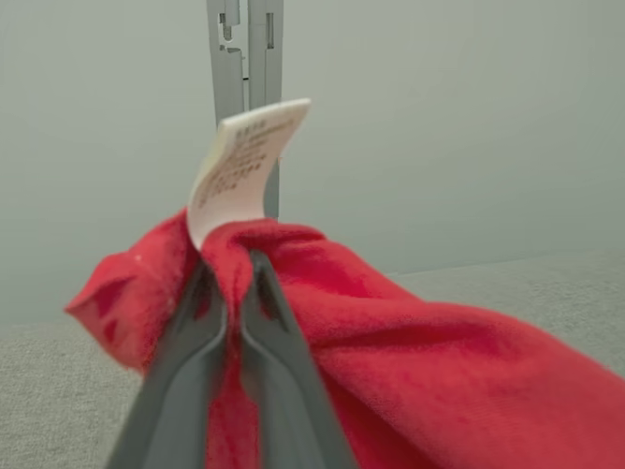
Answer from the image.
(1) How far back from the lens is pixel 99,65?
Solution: 439 mm
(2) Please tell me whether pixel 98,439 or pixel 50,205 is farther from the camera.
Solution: Pixel 50,205
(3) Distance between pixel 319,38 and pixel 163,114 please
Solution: 184 mm
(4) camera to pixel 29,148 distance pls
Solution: 456 mm
